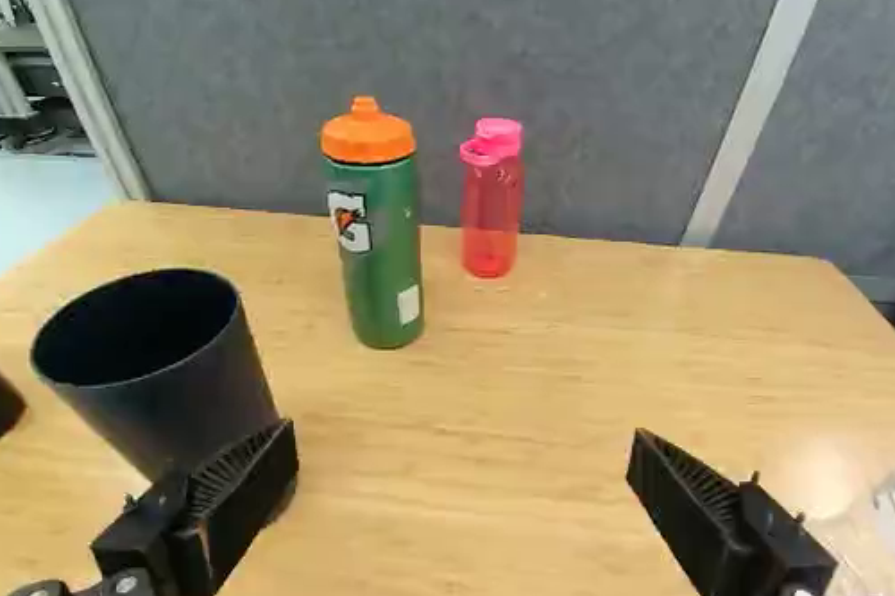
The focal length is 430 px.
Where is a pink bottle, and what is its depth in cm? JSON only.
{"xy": [491, 154], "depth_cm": 43.9}
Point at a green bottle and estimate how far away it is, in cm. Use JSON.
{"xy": [367, 142], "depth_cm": 30.7}
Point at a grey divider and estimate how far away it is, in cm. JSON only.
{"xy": [598, 17], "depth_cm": 47.4}
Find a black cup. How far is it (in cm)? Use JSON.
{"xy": [149, 355], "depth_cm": 25.6}
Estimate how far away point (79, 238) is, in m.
0.57
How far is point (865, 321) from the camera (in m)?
0.50
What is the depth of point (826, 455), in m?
0.36
